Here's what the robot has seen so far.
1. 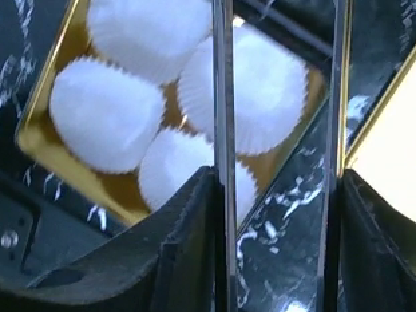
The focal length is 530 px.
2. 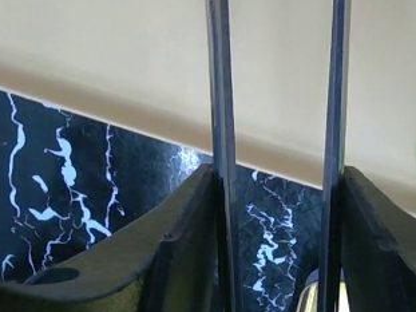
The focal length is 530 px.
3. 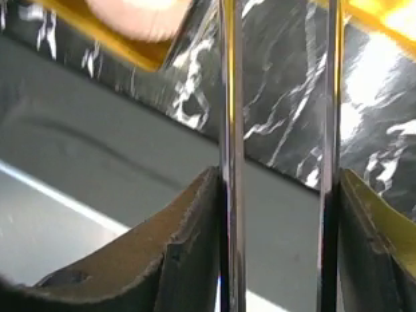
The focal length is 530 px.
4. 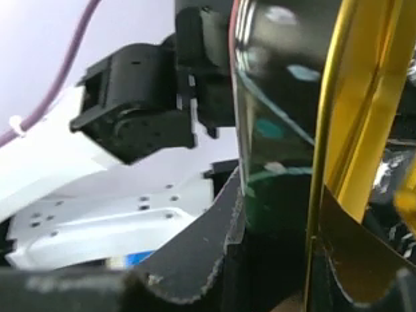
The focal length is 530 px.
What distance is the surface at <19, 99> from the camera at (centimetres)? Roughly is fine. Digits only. 80
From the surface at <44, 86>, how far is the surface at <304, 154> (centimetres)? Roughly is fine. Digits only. 75
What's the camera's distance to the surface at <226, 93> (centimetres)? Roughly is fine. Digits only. 38
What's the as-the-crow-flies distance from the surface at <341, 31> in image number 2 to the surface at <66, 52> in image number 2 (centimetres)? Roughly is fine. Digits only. 13
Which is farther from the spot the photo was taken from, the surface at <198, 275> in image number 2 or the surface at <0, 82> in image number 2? surface at <0, 82> in image number 2
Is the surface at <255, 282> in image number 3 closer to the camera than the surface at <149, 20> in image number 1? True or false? False.
